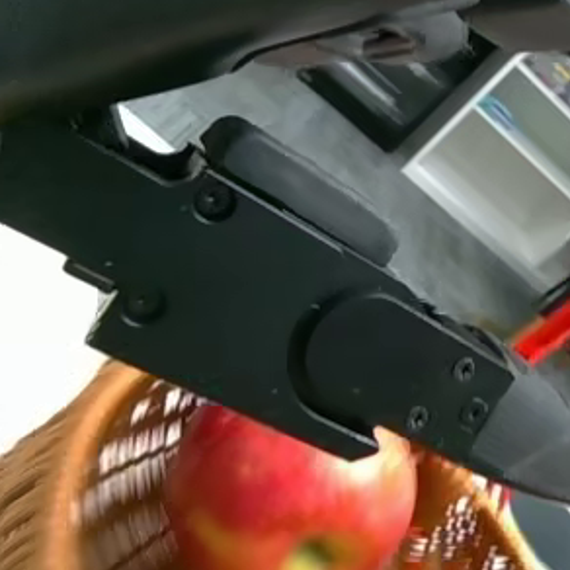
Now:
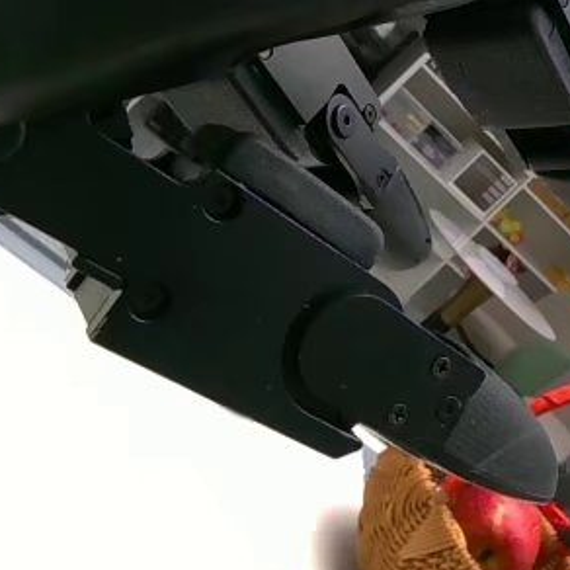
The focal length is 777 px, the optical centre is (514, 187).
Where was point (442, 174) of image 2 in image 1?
out of view
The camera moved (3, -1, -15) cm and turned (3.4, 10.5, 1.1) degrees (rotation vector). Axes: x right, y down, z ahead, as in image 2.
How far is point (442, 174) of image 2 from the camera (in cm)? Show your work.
In image 1: out of view, so can't triangulate
Estimated depth ≈ 388.2 cm
